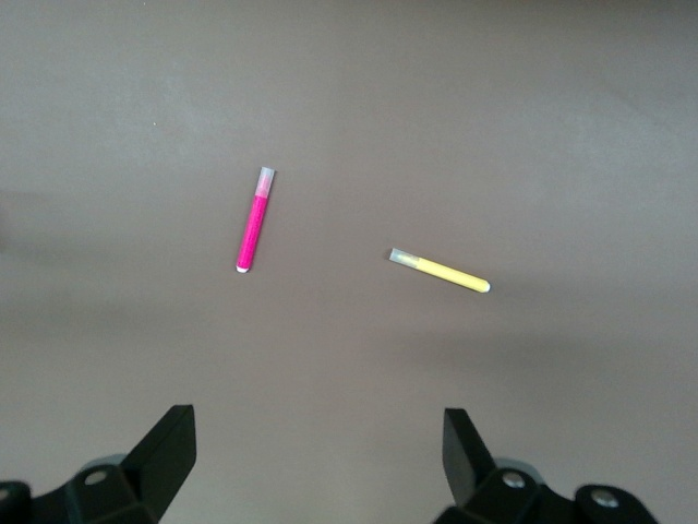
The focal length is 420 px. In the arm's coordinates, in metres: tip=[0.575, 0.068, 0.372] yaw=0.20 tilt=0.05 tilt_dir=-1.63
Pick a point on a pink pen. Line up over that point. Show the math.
Pink pen: pixel (248, 246)
Where the gripper would land: (343, 263)
Error right in the image ≈ -0.117 m
Error up in the image ≈ 0.025 m
Image right, in the arm's axes = (cos(yaw), sin(yaw)) = (cos(0.20), sin(0.20)) = (0.980, 0.199)
Image up, in the arm's axes = (-sin(yaw), cos(yaw)) = (-0.199, 0.980)
Move = error right × image right + error up × image up = -0.117 × (0.980, 0.199) + 0.025 × (-0.199, 0.980) = (-0.120, 0.001) m
Target = tip + move = (0.575, 0.068) + (-0.120, 0.001) = (0.455, 0.069) m
Distance to move = √((-0.120)² + 0.001²) = 0.120 m
Lined up before moving (within 0.02 m)? 0.120 ≥ 0.02, so no
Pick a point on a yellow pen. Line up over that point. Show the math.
Yellow pen: pixel (400, 257)
Where the gripper would land: (343, 263)
Error right in the image ≈ 0.071 m
Error up in the image ≈ 0.007 m
Image right, in the arm's axes = (cos(yaw), sin(yaw)) = (cos(0.20), sin(0.20)) = (0.980, 0.199)
Image up, in the arm's axes = (-sin(yaw), cos(yaw)) = (-0.199, 0.980)
Move = error right × image right + error up × image up = 0.071 × (0.980, 0.199) + 0.007 × (-0.199, 0.980) = (0.068, 0.021) m
Target = tip + move = (0.575, 0.068) + (0.068, 0.021) = (0.643, 0.089) m
Distance to move = √(0.068² + 0.021²) = 0.071 m
Lined up before moving (within 0.02 m)? 0.071 ≥ 0.02, so no
